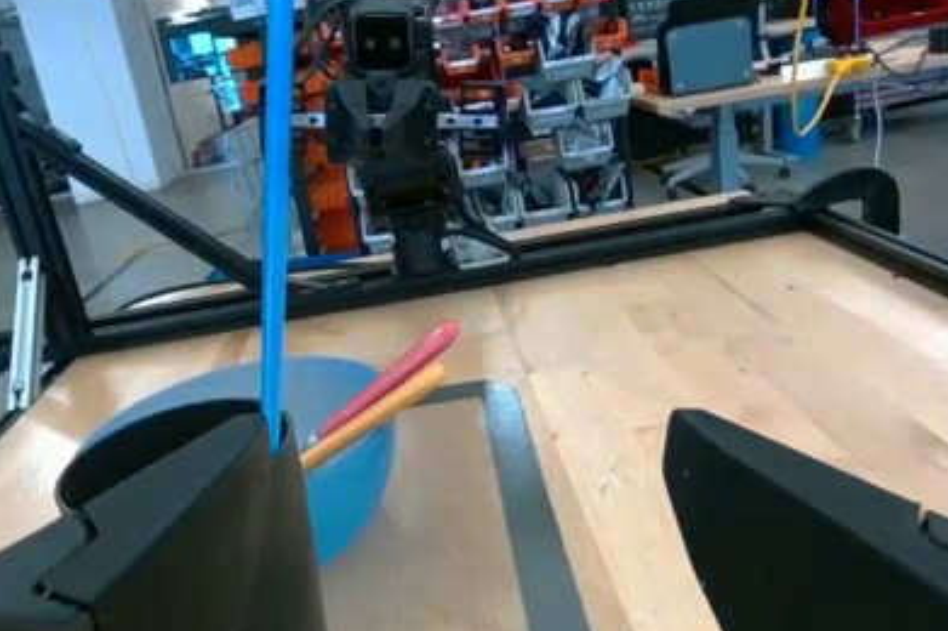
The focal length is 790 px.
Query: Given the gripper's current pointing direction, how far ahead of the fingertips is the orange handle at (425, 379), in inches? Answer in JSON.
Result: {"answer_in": 9.1}
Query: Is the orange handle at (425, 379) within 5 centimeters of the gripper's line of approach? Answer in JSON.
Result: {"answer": false}
